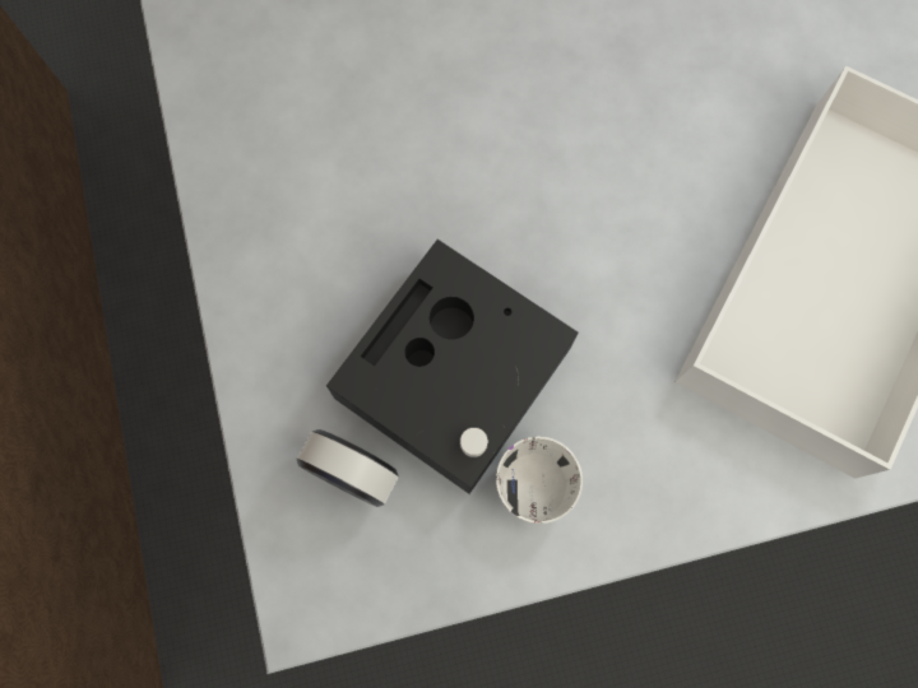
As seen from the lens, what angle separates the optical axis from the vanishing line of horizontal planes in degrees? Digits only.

75

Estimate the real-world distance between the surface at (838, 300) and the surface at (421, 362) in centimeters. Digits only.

40.1

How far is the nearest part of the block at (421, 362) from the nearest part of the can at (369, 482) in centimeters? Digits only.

2.3

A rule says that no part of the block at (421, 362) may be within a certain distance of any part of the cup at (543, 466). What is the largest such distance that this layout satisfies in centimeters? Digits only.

0.7

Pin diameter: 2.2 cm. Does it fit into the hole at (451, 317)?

yes

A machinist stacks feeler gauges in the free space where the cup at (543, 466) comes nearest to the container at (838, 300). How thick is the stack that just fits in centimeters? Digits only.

12.8

